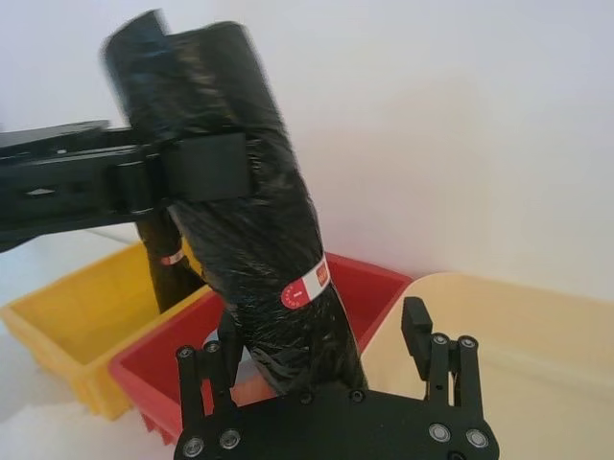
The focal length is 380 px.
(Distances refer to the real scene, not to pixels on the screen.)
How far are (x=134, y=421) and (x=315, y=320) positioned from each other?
292 mm

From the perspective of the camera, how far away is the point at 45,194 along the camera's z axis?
97 mm

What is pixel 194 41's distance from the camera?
9.8 centimetres

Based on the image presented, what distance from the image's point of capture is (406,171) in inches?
14.52

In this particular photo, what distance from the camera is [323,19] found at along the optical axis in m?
0.346

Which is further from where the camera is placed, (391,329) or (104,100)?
(104,100)

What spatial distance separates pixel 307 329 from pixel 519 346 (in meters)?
0.319

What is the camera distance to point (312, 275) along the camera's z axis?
0.445ft

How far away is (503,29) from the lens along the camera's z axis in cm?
27.5

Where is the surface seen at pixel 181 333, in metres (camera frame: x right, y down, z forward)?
(-0.121, 0.099, 0.359)

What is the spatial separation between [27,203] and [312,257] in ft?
0.278

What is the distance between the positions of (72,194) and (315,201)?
1.159 feet

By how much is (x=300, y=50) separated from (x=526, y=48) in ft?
0.651

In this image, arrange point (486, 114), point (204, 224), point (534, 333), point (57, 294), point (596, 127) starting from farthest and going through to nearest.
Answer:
point (57, 294)
point (534, 333)
point (486, 114)
point (596, 127)
point (204, 224)

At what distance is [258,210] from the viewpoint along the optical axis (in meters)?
0.118

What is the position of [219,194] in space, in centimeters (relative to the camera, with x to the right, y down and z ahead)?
(-2.6, -1.1, 11.2)

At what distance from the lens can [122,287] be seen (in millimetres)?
494

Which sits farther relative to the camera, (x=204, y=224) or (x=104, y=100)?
(x=104, y=100)

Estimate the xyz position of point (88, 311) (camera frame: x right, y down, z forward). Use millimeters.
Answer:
(-272, 102, 463)

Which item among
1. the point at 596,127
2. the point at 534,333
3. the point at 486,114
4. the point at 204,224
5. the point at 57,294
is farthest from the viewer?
the point at 57,294

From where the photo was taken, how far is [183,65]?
0.325 ft

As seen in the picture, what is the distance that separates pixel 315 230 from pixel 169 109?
0.199 feet

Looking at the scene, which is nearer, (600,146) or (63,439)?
(600,146)
